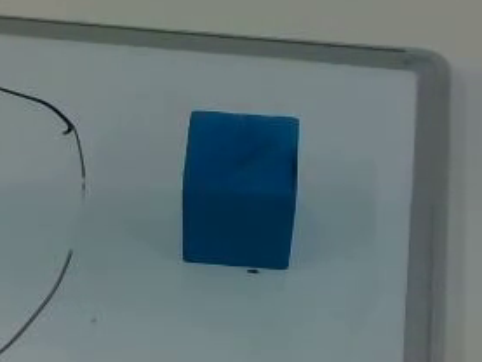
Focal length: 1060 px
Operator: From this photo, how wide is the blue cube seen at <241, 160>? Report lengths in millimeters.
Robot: 47
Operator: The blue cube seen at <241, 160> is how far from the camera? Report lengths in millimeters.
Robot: 453
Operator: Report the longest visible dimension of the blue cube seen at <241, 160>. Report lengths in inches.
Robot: 2.6
